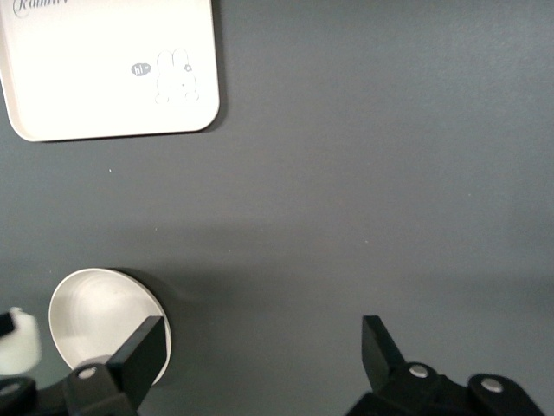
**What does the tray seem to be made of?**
Plastic

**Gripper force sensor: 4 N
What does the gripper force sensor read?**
The gripper force sensor reads 4 N.

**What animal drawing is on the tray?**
The tray has a simple outline drawing of a rabbit.

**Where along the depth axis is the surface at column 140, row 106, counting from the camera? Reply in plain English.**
It's roughly 0.425 m from the lens.

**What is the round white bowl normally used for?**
Holding food

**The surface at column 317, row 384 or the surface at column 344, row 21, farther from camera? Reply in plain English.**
the surface at column 317, row 384

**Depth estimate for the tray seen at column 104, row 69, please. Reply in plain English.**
I'd estimate 0.426 m.

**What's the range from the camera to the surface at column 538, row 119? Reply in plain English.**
The camera is 0.345 m from the surface at column 538, row 119.

